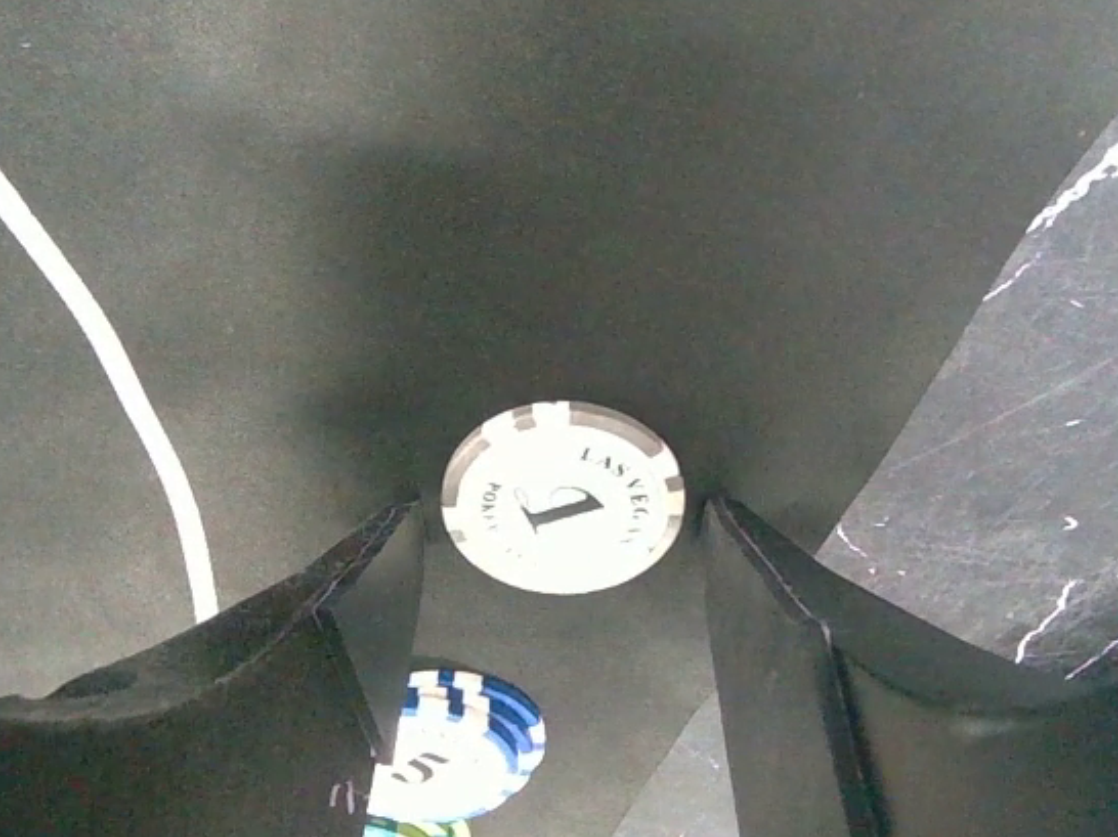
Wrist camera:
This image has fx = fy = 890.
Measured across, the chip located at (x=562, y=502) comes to 4.0 centimetres.
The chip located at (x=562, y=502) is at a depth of 14.5 centimetres.
